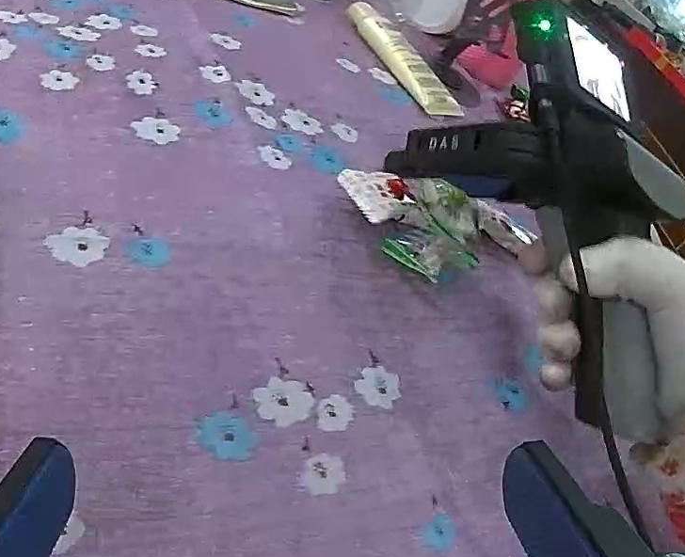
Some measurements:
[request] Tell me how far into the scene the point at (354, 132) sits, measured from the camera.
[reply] 391 millimetres
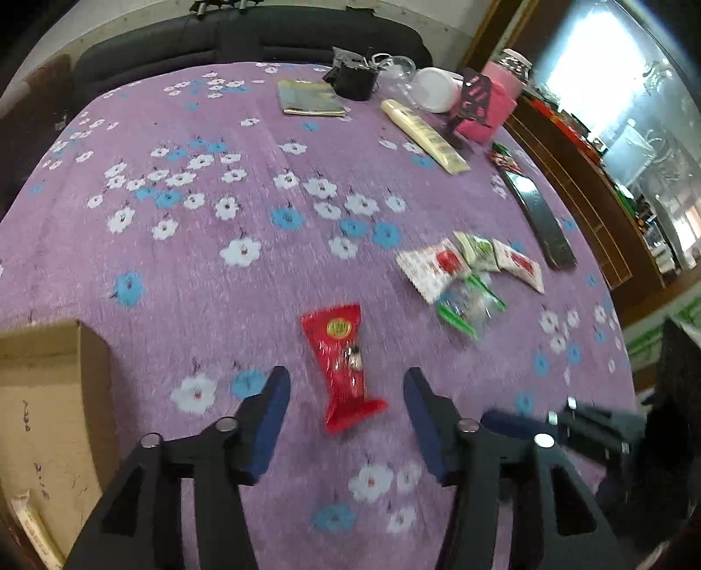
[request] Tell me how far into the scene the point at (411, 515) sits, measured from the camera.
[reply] 122 millimetres
